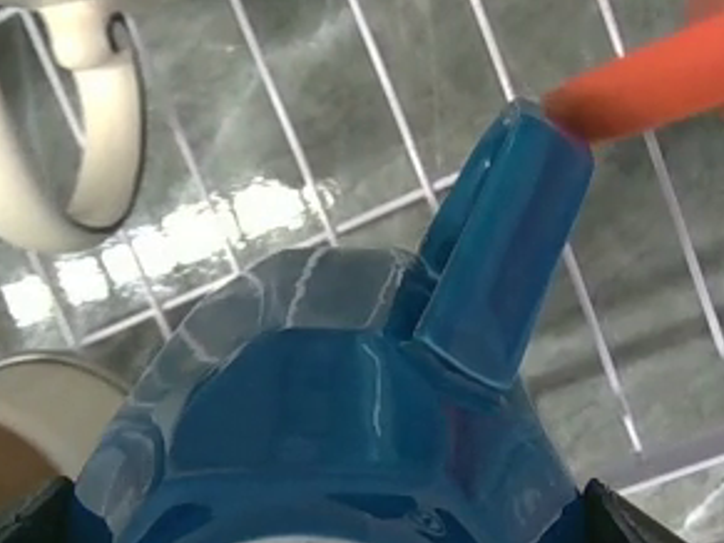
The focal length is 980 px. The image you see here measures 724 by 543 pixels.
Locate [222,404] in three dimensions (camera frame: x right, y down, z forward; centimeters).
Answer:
(-1.7, 1.6, 11.8)

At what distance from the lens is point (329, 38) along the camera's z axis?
0.287 m

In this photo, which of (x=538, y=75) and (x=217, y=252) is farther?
(x=217, y=252)

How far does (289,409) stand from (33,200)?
0.087 m

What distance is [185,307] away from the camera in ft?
1.005

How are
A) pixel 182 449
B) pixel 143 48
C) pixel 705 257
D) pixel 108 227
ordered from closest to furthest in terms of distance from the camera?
pixel 182 449 → pixel 108 227 → pixel 705 257 → pixel 143 48

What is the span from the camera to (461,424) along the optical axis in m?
0.119

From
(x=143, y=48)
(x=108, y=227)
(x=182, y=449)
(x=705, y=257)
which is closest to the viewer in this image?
(x=182, y=449)

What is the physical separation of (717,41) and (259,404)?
0.267 feet

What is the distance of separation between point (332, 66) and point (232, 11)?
0.033 metres

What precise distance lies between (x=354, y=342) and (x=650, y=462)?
188 millimetres

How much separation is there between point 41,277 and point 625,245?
18.1cm

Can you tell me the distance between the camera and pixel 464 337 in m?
0.131

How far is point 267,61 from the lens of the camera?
29.1cm

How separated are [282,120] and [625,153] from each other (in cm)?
9.8

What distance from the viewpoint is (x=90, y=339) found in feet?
1.028

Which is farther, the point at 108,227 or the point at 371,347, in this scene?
the point at 108,227

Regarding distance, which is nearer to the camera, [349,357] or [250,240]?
[349,357]

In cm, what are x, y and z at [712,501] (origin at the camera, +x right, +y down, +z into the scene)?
(10.5, 6.8, 28.5)

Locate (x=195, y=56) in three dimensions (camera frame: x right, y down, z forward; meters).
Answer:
(-0.049, -0.062, 0.294)

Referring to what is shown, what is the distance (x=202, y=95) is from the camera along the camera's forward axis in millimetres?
296

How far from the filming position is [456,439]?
0.379 ft

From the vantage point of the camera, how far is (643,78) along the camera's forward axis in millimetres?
148
